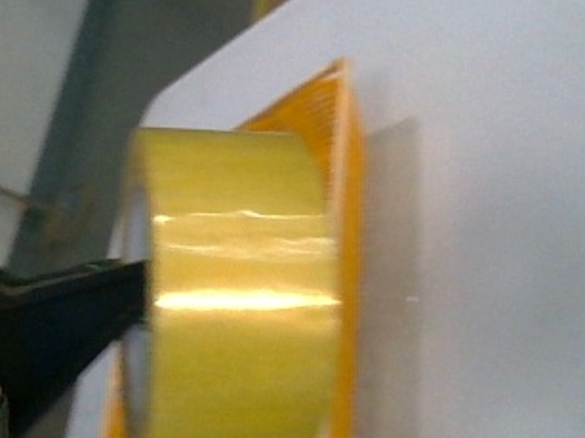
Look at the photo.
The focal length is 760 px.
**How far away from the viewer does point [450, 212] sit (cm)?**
55.8 cm or so.

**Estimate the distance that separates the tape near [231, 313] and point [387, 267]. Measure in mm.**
Somewhere around 397 mm.

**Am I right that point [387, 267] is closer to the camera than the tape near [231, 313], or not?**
no

